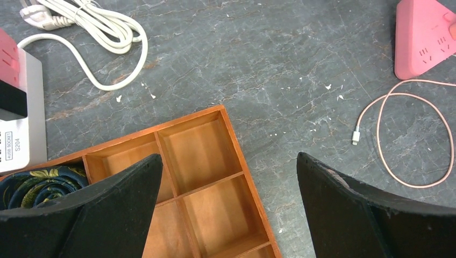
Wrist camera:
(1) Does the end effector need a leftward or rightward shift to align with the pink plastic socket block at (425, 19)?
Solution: right
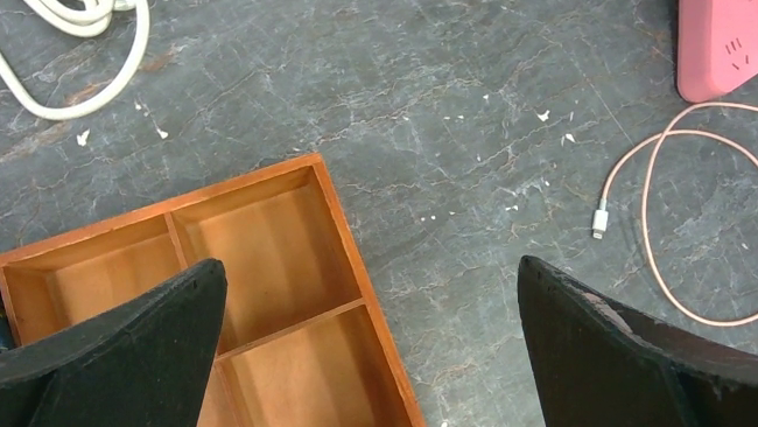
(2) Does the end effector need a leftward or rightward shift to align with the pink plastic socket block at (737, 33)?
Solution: right
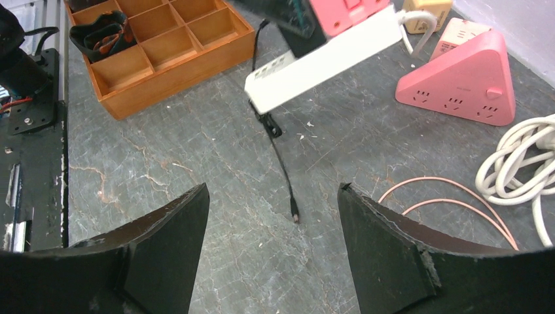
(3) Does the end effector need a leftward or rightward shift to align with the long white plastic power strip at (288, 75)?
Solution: right
